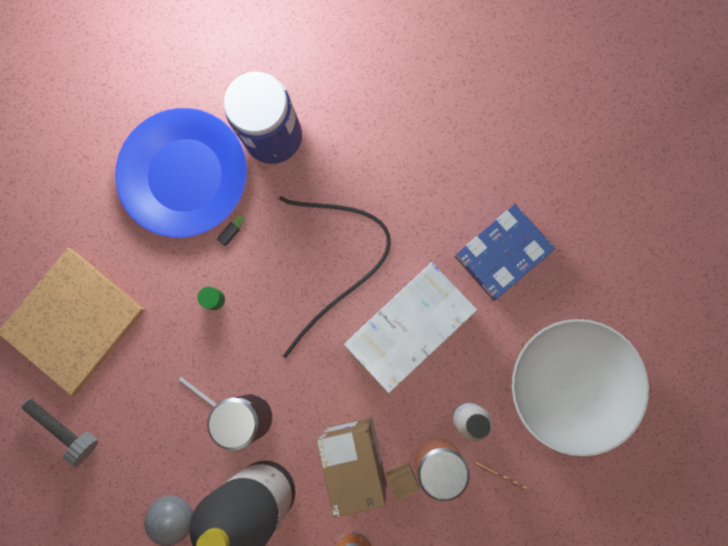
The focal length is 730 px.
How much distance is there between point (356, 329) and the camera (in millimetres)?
1065

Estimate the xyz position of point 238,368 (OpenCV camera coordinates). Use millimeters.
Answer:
(-183, 139, 1066)

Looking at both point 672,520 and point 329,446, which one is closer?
point 329,446

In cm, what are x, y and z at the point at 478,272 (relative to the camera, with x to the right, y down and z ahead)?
(16.1, -0.1, 103.3)

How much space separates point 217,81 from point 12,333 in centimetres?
48.1

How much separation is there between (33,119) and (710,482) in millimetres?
1129

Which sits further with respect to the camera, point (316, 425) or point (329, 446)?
point (316, 425)

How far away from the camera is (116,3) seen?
1141 mm

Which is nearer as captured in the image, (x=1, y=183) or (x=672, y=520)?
(x=672, y=520)

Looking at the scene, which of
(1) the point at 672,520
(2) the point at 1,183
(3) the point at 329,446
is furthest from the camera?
(2) the point at 1,183

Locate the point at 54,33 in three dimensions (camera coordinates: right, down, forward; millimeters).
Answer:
(-483, -374, 1139)

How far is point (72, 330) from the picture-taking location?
1061mm

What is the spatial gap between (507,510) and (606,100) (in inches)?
24.24

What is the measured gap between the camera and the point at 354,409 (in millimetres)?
1052

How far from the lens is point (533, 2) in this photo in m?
1.114

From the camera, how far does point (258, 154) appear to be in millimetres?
1048

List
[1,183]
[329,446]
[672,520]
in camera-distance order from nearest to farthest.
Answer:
[329,446]
[672,520]
[1,183]

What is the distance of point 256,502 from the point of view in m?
0.812

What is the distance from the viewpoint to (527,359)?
1.029 metres

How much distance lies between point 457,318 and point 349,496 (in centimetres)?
28.1

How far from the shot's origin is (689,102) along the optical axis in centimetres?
108.6

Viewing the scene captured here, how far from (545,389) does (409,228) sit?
30.3 centimetres

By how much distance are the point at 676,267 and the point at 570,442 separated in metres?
0.299
